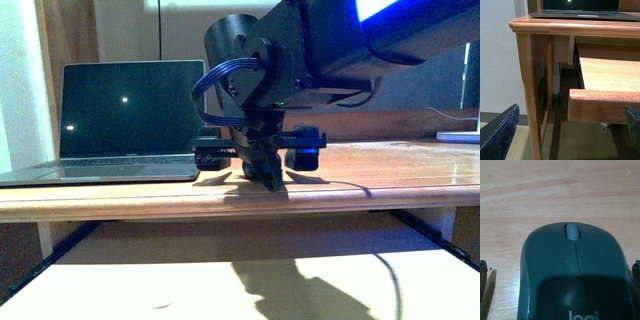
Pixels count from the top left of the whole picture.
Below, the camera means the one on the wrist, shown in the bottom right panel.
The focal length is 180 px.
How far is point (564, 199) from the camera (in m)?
0.160
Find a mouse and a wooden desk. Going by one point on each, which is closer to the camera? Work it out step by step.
Mouse: pixel (577, 279), depth: about 8.3 cm
Wooden desk: pixel (548, 171), depth: about 18.4 cm
Comparison: 8.3 < 18.4
Answer: mouse
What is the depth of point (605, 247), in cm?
9.9
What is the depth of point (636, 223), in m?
0.141
